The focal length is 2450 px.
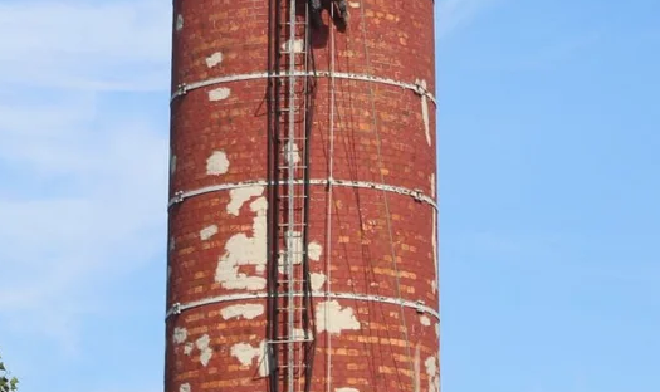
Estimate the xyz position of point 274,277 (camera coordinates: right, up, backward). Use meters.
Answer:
(-0.79, -1.16, -35.09)

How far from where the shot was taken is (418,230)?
118ft

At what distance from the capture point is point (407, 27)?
3660cm

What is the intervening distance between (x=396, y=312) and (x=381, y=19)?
438 cm

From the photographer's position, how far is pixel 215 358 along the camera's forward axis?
35.2 metres

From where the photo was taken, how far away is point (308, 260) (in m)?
35.0

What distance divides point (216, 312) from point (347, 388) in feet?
7.35

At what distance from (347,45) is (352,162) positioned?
5.80 feet

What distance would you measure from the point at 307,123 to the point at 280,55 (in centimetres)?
111

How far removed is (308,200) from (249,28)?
279 cm

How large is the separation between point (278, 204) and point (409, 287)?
2.28 m

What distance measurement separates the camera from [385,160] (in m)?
35.8

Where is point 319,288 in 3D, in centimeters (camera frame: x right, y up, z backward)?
(-14, -131, -3496)

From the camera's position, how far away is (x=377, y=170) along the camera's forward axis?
3567cm

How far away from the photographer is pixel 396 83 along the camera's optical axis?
36.2 meters

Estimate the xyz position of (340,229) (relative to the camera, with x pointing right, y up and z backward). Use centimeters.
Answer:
(14, -48, -3527)

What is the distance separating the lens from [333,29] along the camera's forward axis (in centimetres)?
3593

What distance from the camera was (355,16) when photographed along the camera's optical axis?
36.1 m
